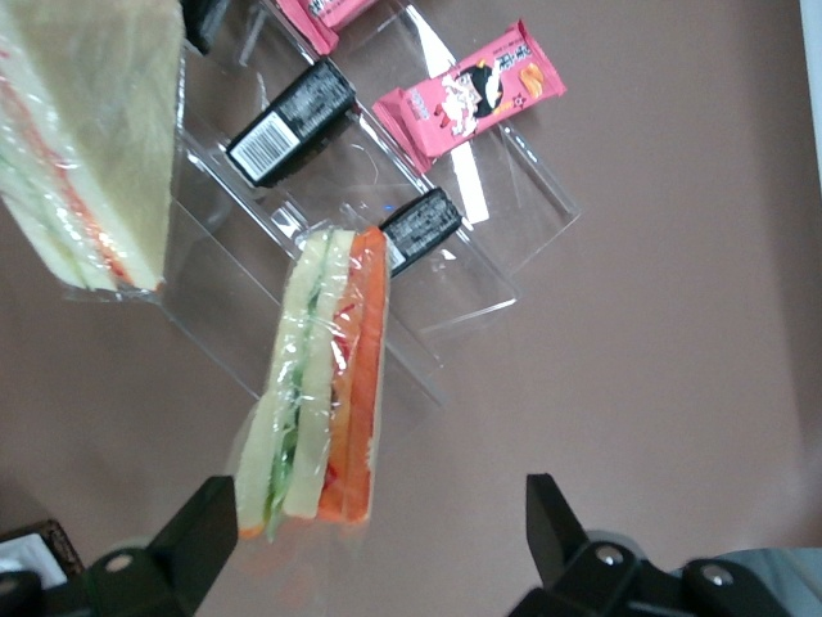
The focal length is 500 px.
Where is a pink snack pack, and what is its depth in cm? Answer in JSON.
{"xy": [509, 76], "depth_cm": 33.1}
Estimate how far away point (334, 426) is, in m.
0.202
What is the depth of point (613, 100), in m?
0.405
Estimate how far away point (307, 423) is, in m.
0.200
